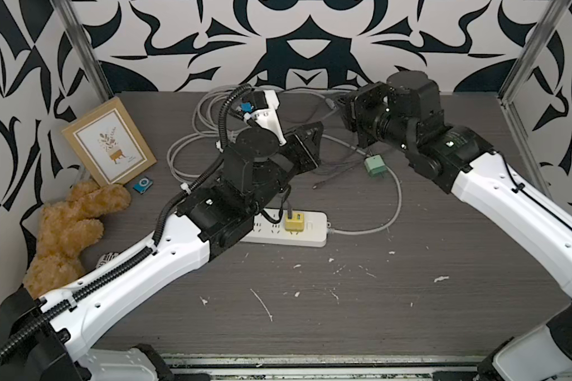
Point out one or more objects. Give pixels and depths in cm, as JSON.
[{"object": "wooden picture frame", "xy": [106, 141], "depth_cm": 98.5}]
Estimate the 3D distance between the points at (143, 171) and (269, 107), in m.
0.535
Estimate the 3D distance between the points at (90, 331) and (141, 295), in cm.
6.3
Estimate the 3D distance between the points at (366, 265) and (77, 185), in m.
0.676
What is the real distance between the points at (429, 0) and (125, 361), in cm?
98.3
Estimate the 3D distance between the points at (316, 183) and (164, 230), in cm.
58.2
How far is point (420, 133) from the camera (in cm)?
57.0
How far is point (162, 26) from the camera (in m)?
1.099
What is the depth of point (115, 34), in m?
1.104
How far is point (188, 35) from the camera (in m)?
1.115
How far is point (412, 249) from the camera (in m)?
0.937
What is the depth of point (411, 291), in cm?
87.8
